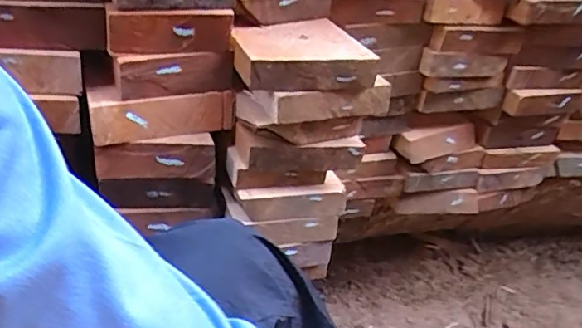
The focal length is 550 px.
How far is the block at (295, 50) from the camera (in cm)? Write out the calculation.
Endpoints: (233, 61), (379, 58)
True size ≈ 14.8 cm
Size in the image = √((379 - 233)² + (61 - 58)²) = 146 px
Depth = focal length × true size / size in the image = 550 × 14.8 / 146 = 55.8 cm
